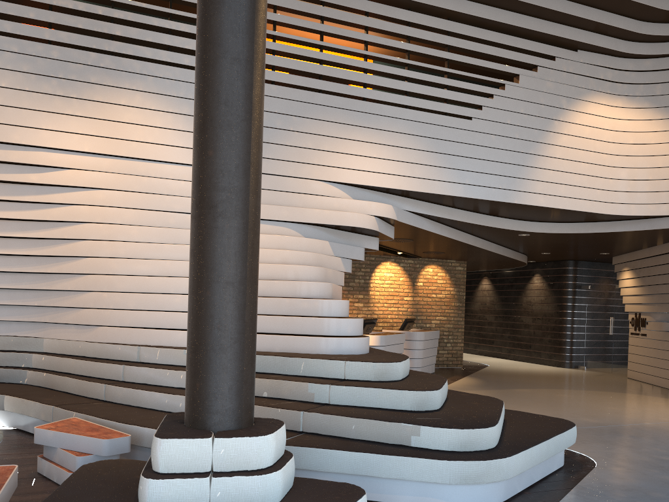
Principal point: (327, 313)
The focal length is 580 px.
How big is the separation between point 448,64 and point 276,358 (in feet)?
16.0

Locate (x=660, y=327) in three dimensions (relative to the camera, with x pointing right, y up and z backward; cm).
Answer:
(651, -28, -1128)

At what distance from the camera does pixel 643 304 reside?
11.9 meters

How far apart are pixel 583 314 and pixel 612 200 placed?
6265 mm

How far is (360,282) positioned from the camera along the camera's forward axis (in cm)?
1270

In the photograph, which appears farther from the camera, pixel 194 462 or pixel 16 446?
pixel 16 446

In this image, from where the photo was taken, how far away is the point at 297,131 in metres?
6.83

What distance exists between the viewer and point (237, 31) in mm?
2968

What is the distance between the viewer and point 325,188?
6994 mm

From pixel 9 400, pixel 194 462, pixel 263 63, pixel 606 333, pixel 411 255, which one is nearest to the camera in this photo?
pixel 194 462

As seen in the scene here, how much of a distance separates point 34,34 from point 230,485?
5303mm

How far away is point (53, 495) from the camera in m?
2.96

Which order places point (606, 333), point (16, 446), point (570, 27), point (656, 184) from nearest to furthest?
point (16, 446), point (570, 27), point (656, 184), point (606, 333)

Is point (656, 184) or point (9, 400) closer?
point (9, 400)

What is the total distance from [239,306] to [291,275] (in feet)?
10.3

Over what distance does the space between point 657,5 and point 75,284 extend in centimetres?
835

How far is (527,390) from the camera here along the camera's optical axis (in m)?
10.1

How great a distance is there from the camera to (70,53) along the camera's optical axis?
590cm

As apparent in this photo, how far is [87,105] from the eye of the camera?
597 centimetres

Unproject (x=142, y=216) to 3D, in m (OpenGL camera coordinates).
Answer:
(-2.00, 1.05, -6.20)

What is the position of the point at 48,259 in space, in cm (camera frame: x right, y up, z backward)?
(-299, 58, -616)

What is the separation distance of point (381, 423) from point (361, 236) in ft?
12.9

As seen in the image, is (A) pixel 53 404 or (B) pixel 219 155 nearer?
(B) pixel 219 155
